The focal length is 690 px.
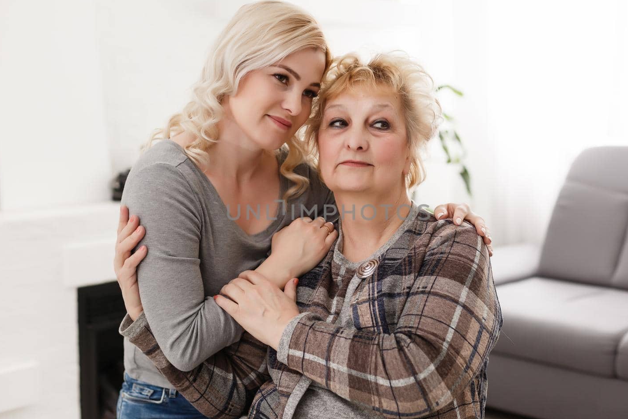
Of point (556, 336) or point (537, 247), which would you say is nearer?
point (556, 336)

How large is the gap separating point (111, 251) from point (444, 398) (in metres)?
1.92

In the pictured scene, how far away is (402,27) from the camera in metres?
4.25

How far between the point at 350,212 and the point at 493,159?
294 centimetres

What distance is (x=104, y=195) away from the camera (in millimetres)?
3002

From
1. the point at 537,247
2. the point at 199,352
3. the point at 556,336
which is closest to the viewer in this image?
the point at 199,352

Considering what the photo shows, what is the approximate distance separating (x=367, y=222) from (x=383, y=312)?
232 mm

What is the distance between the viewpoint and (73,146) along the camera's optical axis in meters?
2.86

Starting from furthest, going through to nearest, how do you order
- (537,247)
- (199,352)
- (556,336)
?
(537,247) > (556,336) > (199,352)

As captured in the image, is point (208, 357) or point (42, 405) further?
point (42, 405)

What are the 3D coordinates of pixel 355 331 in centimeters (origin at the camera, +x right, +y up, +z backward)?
(8, -23, -128)

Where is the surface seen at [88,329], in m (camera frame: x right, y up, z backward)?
(-0.94, -0.50, -2.87)

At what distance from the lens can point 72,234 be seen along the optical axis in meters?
2.74

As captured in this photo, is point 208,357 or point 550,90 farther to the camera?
point 550,90

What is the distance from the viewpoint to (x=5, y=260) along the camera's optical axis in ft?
8.47

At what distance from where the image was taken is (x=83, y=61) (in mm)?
2851

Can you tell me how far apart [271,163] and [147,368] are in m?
0.58

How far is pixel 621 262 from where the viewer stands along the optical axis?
10.1 feet

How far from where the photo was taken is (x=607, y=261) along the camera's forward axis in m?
3.11

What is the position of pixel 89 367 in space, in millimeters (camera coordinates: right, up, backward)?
(-932, -657, -2869)

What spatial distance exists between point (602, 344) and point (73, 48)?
7.73 ft

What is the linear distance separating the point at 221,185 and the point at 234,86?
0.73ft

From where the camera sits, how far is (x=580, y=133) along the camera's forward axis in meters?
3.82
